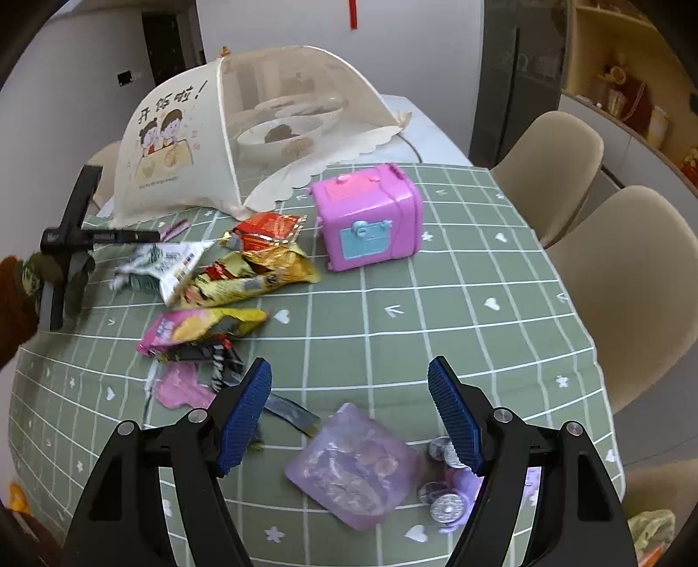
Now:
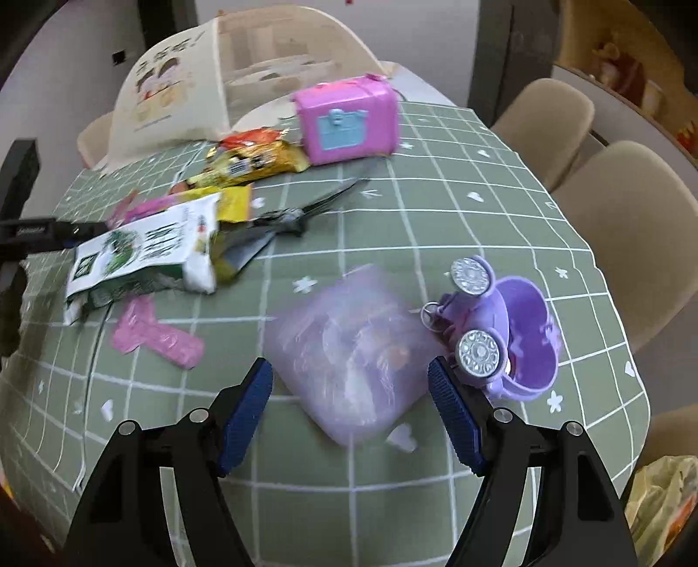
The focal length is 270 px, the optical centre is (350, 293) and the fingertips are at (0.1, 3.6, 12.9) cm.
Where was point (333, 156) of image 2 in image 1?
[356, 264]
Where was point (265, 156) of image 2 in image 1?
[279, 272]
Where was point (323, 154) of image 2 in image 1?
[346, 262]
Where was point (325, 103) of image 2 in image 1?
[348, 213]
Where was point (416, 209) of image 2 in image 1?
[437, 329]
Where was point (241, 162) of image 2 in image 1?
[254, 279]
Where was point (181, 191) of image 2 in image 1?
[197, 302]
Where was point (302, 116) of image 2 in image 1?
[323, 228]
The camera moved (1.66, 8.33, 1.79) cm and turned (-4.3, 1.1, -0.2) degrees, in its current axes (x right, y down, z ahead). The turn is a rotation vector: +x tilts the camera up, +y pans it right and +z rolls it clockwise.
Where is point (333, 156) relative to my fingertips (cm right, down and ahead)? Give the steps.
Match in image 1: (356, 264)
Lens distortion: too large to triangulate
Estimated depth ≈ 23.4 cm
Right of the camera ≈ -1.6 cm
Down from the camera ≈ -13.0 cm
From the fingertips = (right, down, depth) - fingertips = (-1.6, -13.0, 23.4) - (0.1, 3.6, 12.9) = (-1.7, -16.6, 10.5) cm
Between the fingers? no
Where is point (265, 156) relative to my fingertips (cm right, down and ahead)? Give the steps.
Match in image 1: (279, 272)
Lens distortion: too large to triangulate
Estimated depth ≈ 21.8 cm
Right of the camera ≈ -7.9 cm
Down from the camera ≈ -12.6 cm
From the fingertips = (right, down, depth) - fingertips = (-7.9, -12.6, 21.8) - (0.1, 3.6, 12.9) = (-8.0, -16.2, 8.9) cm
Between the fingers? no
